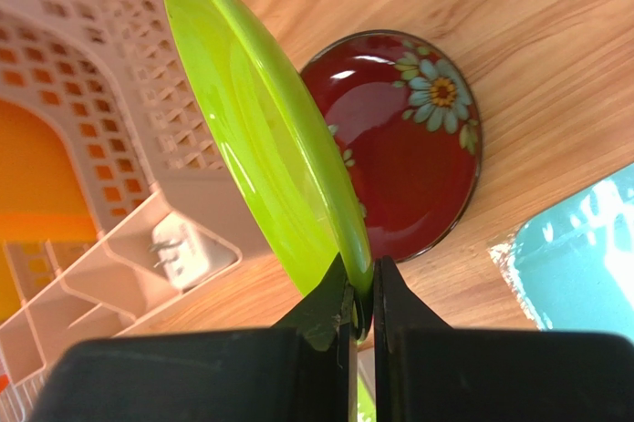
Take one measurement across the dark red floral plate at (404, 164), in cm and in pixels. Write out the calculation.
Real span ≈ 14.4 cm
Edge pixels: (366, 31), (446, 233)
Span in the image = √((446 - 366)² + (233 - 31)²) = 217 px
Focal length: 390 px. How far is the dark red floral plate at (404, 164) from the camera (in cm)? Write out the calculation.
Distance from the camera = focal length · real span / span in the image = 390 · 14.4 / 217 = 25.9 cm
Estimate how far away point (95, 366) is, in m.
0.033
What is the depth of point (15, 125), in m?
0.296
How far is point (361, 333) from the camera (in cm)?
10.0
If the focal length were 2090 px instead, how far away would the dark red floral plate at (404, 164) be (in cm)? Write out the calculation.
Distance from the camera = focal length · real span / span in the image = 2090 · 14.4 / 217 = 138.7 cm
